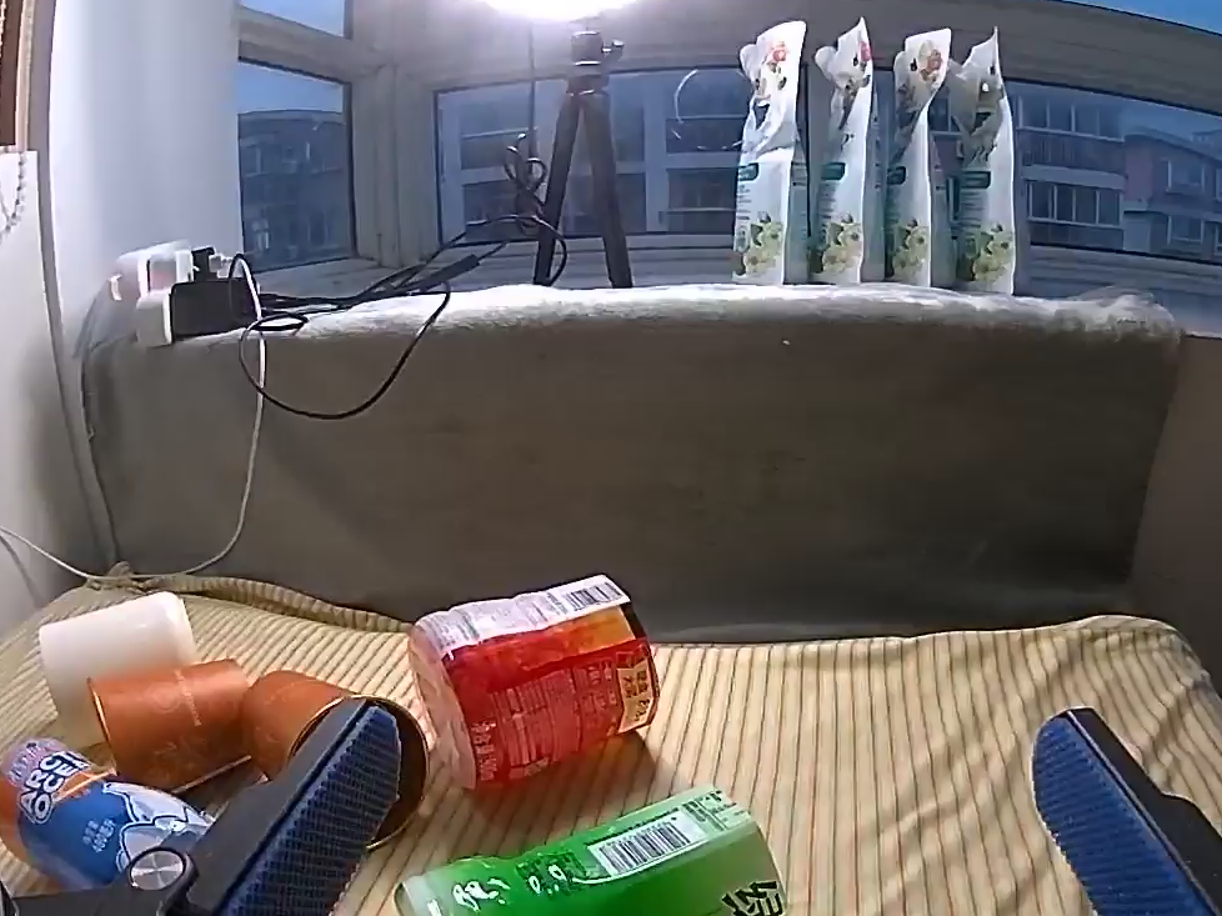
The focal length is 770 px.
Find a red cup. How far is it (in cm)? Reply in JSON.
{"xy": [537, 677], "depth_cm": 30.8}
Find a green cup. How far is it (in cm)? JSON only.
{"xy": [595, 914], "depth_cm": 20.1}
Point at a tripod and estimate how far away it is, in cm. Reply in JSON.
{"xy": [590, 94], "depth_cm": 51.1}
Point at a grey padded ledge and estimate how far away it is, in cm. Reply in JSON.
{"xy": [706, 440], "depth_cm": 46.9}
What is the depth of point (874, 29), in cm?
104.7
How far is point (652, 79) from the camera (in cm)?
112.0
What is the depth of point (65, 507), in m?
0.520
